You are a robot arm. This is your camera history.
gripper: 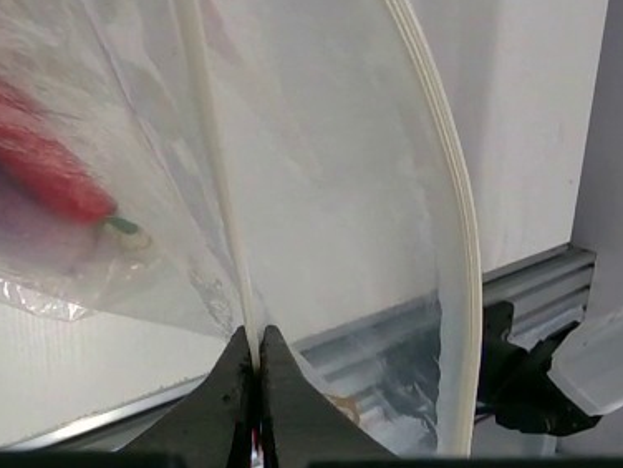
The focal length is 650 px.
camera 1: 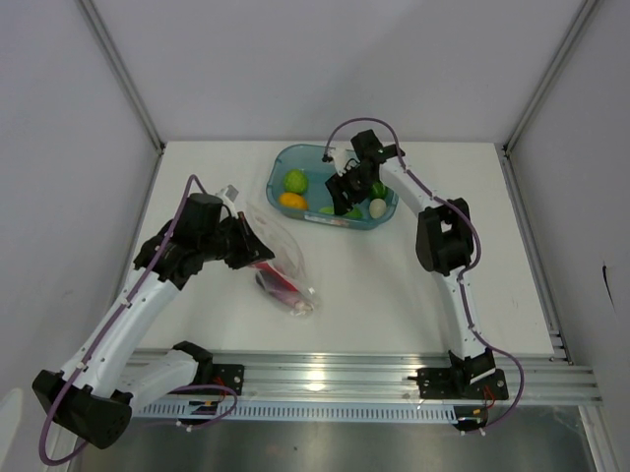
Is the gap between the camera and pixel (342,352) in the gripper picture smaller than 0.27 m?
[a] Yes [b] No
b
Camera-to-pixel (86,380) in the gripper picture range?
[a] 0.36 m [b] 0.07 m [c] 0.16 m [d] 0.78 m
a
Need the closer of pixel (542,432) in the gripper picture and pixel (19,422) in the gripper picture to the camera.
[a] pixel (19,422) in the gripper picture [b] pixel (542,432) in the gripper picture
a
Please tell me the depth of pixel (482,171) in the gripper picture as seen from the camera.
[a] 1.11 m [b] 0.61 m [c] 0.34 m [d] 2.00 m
b
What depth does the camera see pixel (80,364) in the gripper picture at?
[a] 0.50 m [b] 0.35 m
b
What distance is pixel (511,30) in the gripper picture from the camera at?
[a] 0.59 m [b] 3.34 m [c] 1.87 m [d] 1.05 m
a
